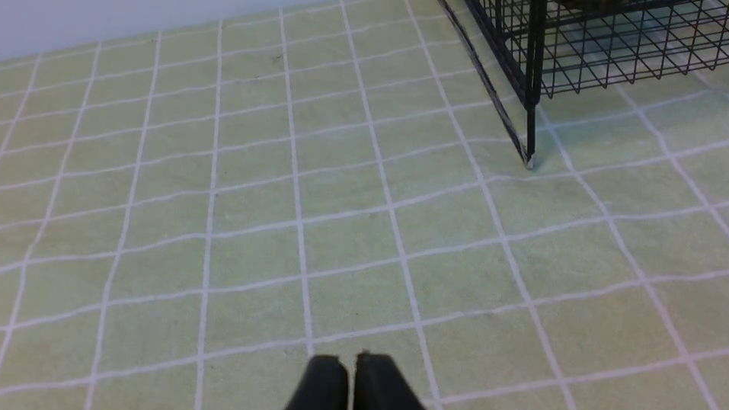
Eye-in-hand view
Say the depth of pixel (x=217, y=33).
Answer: 21.0 in.
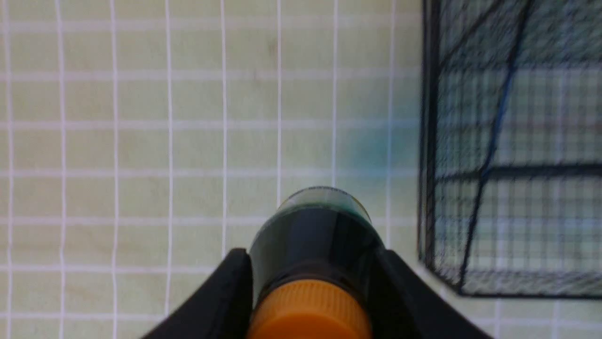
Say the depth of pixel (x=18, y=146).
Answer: 15.0 in.
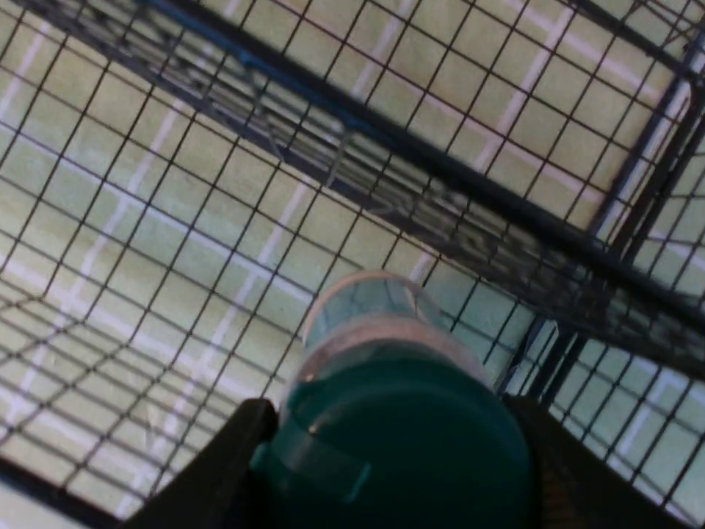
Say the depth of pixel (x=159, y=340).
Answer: 9.1 in.
